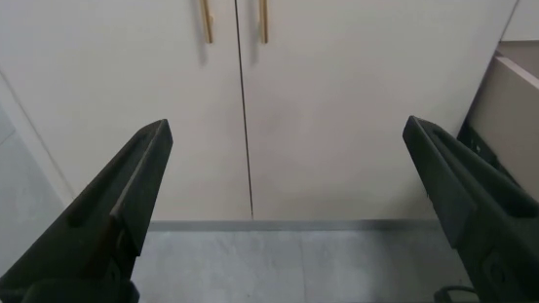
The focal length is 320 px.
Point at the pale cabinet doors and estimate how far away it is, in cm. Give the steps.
Pixel: (346, 79)
Opposite edges: (246, 91), (476, 91)
Size in the image = 476 - 246 = 230 px
True size: about 39.4 cm
Distance from the camera = focal length * true size / size in the image = 320 * 39.4 / 230 = 54.8 cm
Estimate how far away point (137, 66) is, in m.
0.498
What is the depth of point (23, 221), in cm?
59.8
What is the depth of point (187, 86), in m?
0.524
